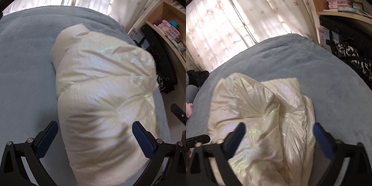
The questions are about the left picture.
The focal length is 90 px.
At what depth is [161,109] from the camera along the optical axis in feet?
1.080

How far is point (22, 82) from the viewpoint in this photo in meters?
0.164

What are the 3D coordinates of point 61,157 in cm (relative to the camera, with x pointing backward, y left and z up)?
(-13.4, 6.4, -12.8)

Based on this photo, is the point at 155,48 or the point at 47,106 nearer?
the point at 47,106

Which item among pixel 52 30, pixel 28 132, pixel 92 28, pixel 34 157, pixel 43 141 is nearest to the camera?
pixel 34 157

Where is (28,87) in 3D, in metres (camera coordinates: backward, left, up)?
(-0.168, 0.150, 0.015)

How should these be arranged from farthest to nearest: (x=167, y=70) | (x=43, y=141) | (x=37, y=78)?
(x=167, y=70) → (x=37, y=78) → (x=43, y=141)

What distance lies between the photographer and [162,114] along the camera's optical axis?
321mm

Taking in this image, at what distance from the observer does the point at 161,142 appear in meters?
0.052

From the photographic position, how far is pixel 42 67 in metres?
0.202

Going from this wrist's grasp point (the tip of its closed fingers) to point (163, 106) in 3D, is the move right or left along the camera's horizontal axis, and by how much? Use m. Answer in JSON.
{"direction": "right", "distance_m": 0.366}

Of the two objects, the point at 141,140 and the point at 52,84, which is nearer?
the point at 141,140

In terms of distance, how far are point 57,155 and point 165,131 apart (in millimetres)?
445

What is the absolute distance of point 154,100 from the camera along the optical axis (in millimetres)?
331

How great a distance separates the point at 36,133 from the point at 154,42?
43.17 inches

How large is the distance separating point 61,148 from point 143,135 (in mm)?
152

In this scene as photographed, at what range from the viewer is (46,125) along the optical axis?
153mm

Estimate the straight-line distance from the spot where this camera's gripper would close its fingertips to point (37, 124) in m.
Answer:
0.117

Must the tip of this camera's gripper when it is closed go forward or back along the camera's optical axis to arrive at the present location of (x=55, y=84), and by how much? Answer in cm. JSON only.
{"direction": "forward", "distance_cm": 6.9}

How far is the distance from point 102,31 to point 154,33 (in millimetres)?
706

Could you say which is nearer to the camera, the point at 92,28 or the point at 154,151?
the point at 154,151

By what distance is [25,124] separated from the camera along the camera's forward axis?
133 mm

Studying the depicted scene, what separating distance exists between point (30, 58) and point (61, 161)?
0.902ft

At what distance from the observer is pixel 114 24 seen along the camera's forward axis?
0.596 metres

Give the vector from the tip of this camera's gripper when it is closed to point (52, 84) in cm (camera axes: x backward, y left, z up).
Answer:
(-6.6, 9.6, 6.1)

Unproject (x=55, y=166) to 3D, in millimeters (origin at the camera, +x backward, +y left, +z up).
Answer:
(-119, 76, -146)

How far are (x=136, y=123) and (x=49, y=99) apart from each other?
6.78 inches
